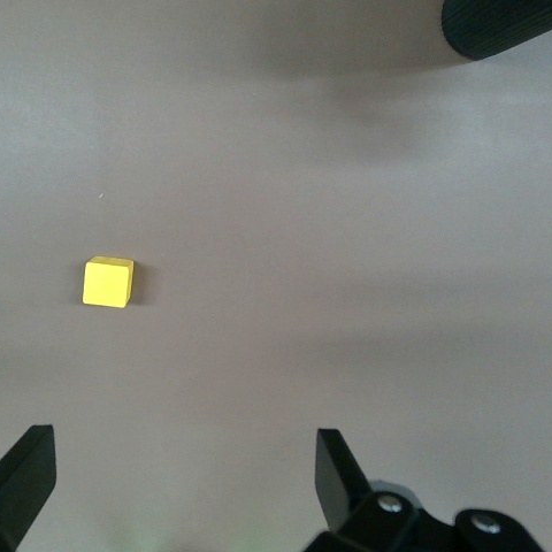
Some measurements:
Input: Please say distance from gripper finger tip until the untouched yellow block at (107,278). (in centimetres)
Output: Distance from the claw tips to the untouched yellow block at (107,278) is estimated at 37.6 cm.
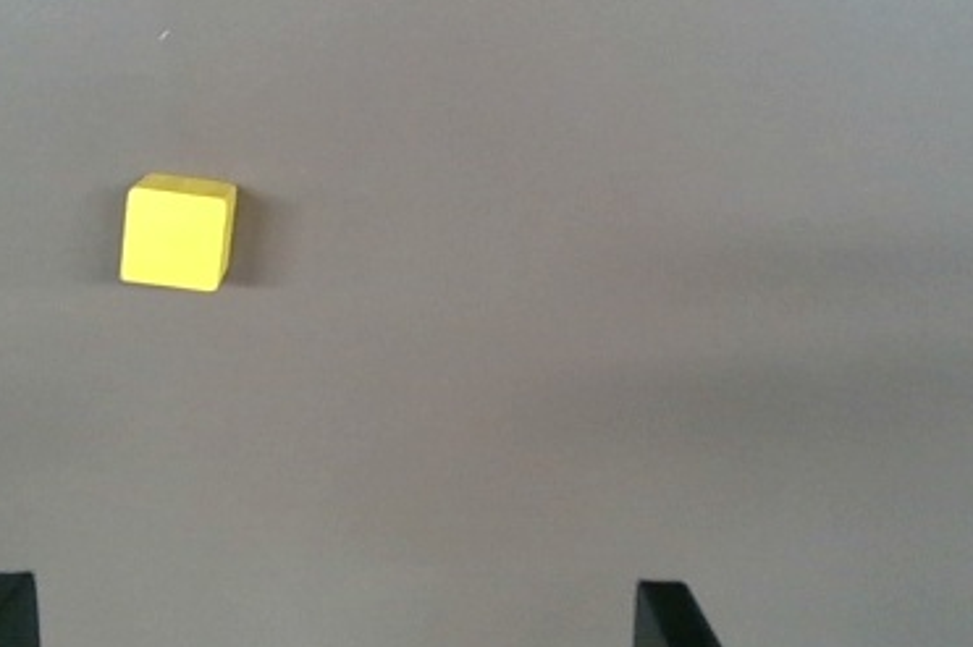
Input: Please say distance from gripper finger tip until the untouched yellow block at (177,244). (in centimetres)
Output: Distance from the claw tips to the untouched yellow block at (177,244) is estimated at 37.5 cm.
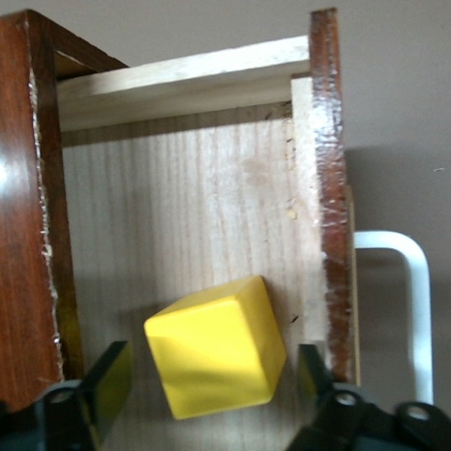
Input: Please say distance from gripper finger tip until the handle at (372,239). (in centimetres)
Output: Distance from the claw tips to the handle at (372,239) is estimated at 8.7 cm.
